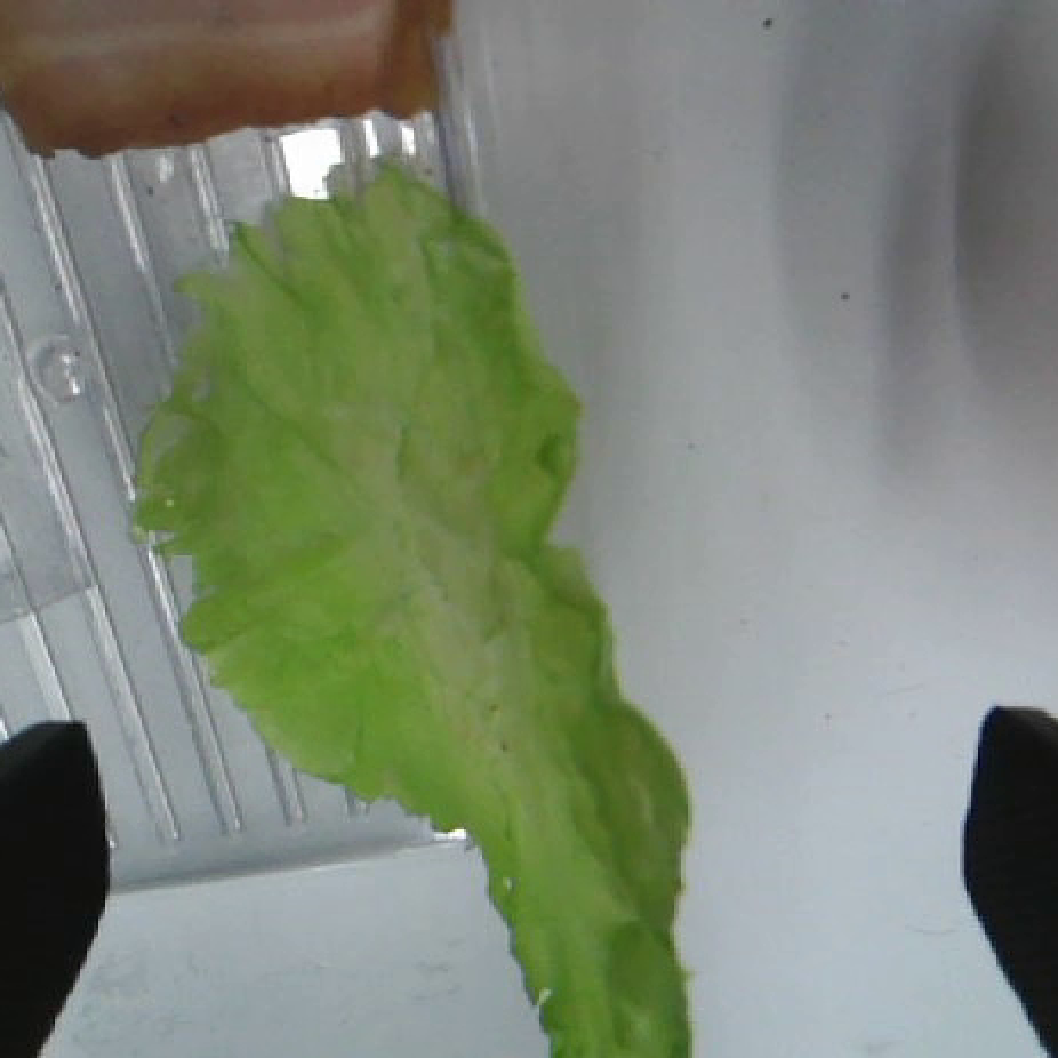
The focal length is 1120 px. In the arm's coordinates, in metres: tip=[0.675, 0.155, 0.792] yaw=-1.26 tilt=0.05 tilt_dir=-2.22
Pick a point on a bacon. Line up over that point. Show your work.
Bacon: pixel (94, 78)
Where the gripper would land: (527, 702)
Gap right in the picture ≈ -0.054 m
Gap up in the picture ≈ 0.067 m
Picture right, in the arm's axes = (cos(yaw), sin(yaw)) = (cos(-1.26), sin(-1.26)) = (0.306, -0.952)
Picture up, in the arm's axes = (-sin(yaw), cos(yaw)) = (0.952, 0.306)
Move = gap right × picture right + gap up × picture up = -0.054 × (0.306, -0.952) + 0.067 × (0.952, 0.306) = (0.047, 0.072) m
New position = tip + move = (0.675, 0.155) + (0.047, 0.072) = (0.722, 0.227) m
Distance to move = √(0.047² + 0.072²) = 0.086 m
Lined up before the move (within 0.02 m)? 0.086 ≥ 0.02, so no
